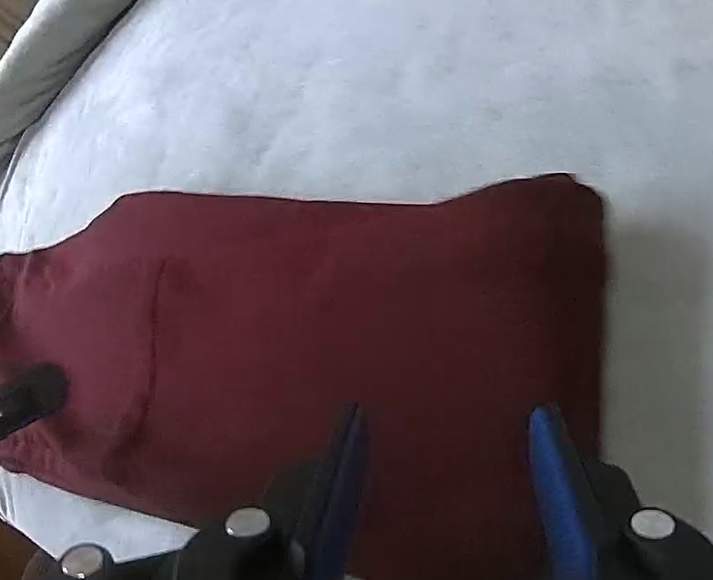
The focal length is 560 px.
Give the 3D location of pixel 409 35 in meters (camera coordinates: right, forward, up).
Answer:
(0.031, 0.349, 0.171)

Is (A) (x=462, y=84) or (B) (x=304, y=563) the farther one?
(A) (x=462, y=84)

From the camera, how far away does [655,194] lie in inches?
8.23

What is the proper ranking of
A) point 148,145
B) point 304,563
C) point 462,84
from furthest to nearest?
point 148,145 → point 462,84 → point 304,563

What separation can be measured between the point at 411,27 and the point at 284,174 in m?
0.13

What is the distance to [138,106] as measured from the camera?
557 millimetres

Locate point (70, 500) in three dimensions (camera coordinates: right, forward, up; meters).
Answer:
(-0.222, 0.364, -0.155)

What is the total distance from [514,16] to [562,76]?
0.07 m

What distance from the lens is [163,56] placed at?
0.58m

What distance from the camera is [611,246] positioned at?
0.21 m

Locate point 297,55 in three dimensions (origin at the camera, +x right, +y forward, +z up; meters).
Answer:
(-0.052, 0.417, 0.185)

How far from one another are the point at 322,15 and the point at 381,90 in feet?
0.47

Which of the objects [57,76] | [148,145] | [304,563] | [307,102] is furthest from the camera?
[57,76]

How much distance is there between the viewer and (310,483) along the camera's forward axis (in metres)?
0.10

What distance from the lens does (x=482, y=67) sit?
0.977ft

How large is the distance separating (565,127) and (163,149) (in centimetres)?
35.9

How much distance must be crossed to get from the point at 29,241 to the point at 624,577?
673mm

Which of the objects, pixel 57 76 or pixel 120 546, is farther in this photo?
pixel 57 76

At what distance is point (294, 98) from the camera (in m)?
0.39

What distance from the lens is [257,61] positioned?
1.478 ft

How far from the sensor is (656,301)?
7.60 inches

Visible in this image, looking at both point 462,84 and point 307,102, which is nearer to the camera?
point 462,84
